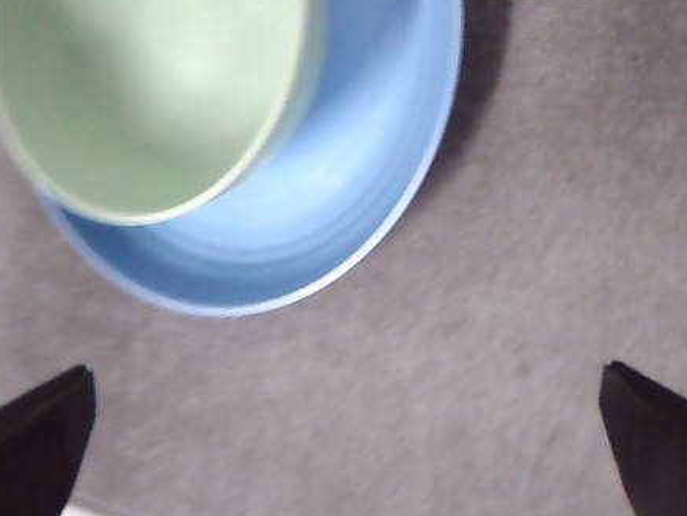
the bowl at pixel (145, 22) → the plate at pixel (381, 44) length (inches) = 4.3
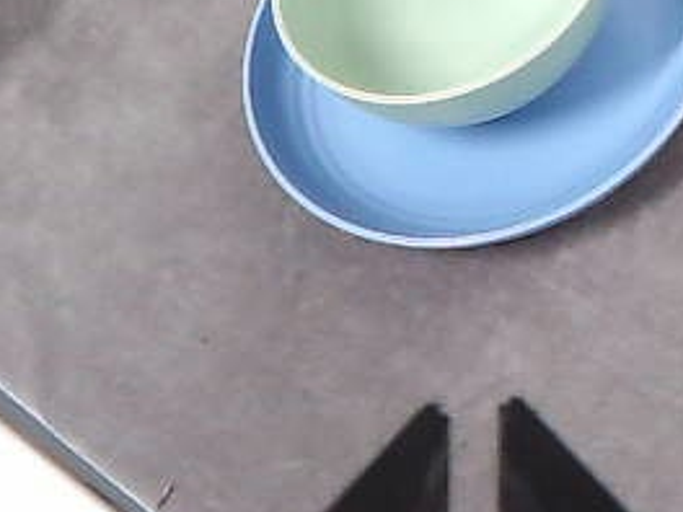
the blue plate at pixel (642, 89) → the surface at (16, 435) length (inches) = 11.0
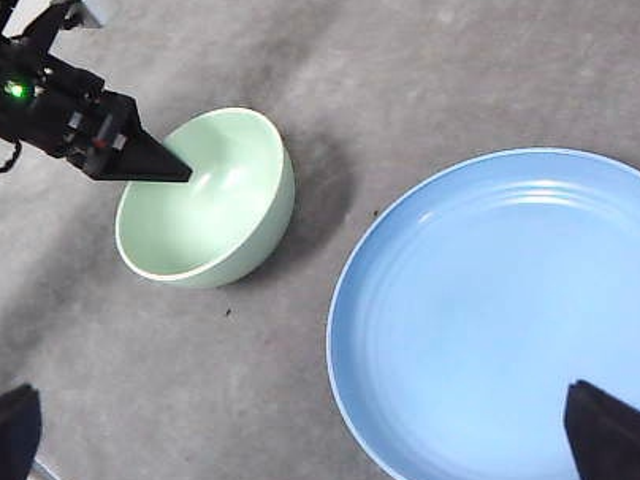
the bowl at pixel (209, 203) → the plate at pixel (528, 325) length (inches) = 10.1
